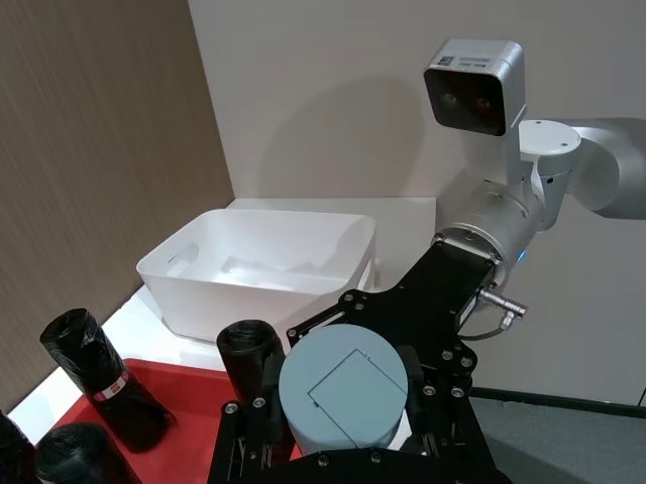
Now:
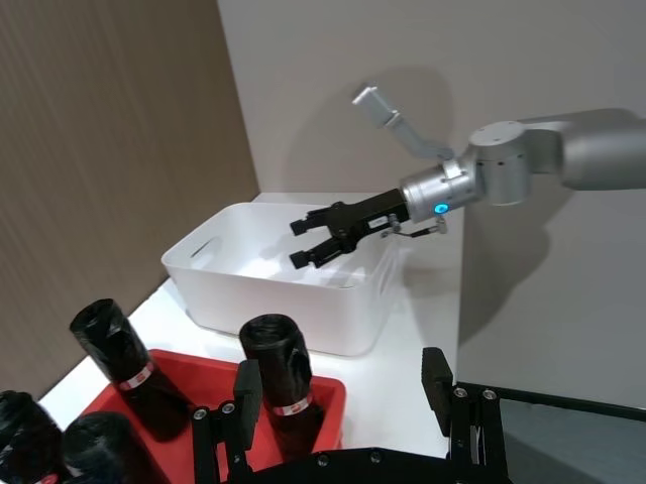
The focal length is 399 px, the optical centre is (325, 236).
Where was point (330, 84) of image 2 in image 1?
[305, 91]
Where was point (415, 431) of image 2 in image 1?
hidden
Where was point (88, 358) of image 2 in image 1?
[59, 369]
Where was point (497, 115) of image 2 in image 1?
hidden
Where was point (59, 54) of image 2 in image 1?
[26, 59]
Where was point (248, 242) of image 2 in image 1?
[224, 248]
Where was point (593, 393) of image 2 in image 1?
[560, 389]
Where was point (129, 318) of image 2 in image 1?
[103, 327]
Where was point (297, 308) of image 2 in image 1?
[274, 313]
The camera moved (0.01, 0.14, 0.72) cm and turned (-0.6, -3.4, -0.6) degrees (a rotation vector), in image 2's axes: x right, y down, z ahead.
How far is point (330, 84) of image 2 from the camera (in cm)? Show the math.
In image 1: (305, 91)
Lens distortion: small
With the camera's turn undone = (305, 91) rotated by (0.6, 3.4, 0.6) degrees = (330, 86)
Disparity in y = 86 - 84 = 2 px, too small to triangulate
Depth ≈ 83.1 cm
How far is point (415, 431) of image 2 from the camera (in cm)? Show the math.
In image 1: hidden, so can't triangulate
Depth ≈ 39.5 cm
